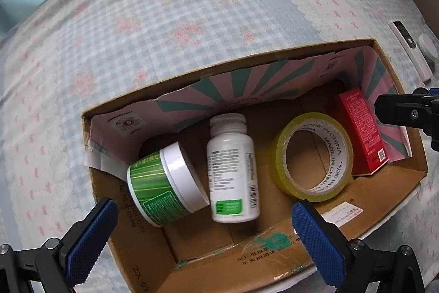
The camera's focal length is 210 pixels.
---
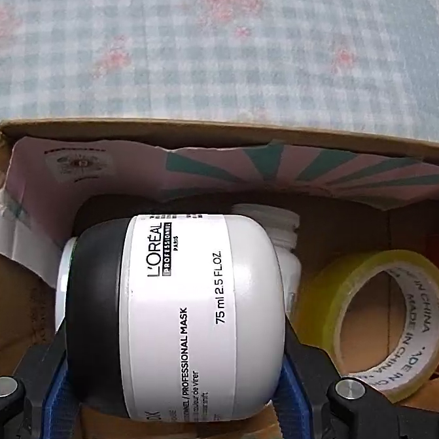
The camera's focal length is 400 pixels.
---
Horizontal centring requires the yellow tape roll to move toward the left.
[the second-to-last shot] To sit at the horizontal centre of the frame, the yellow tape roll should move left.
